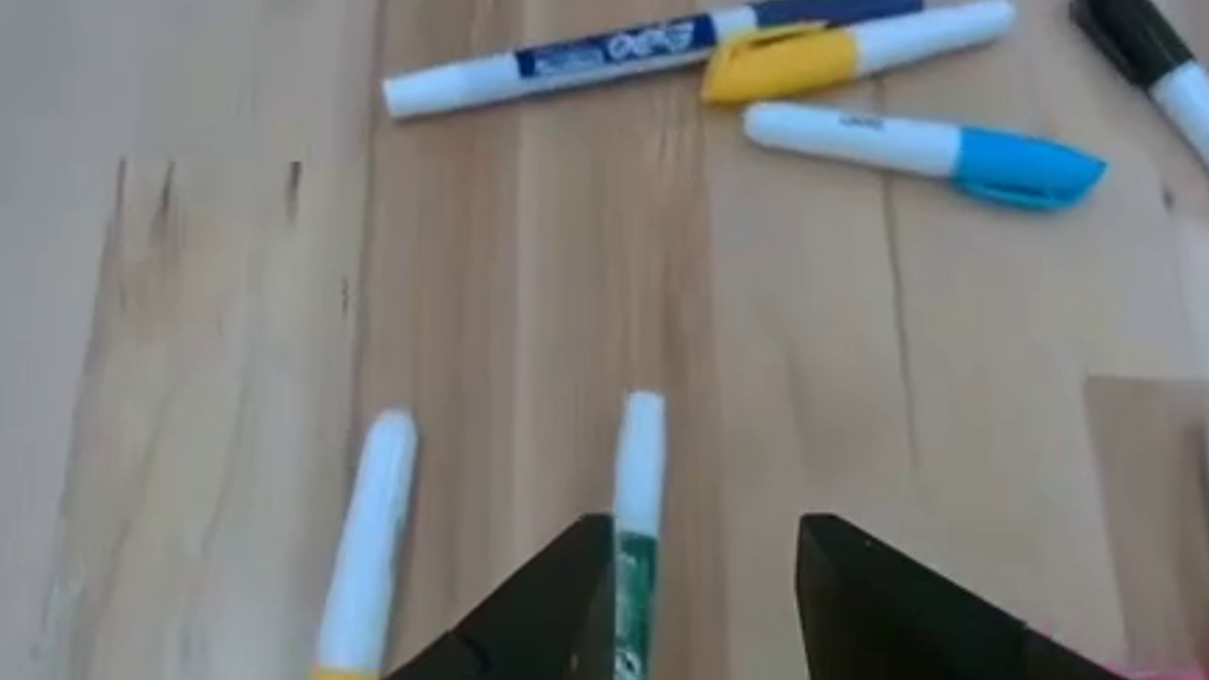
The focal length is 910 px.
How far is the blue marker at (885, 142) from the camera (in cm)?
21.8
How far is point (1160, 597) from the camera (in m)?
0.195
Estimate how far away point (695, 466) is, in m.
0.191
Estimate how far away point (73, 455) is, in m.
0.177
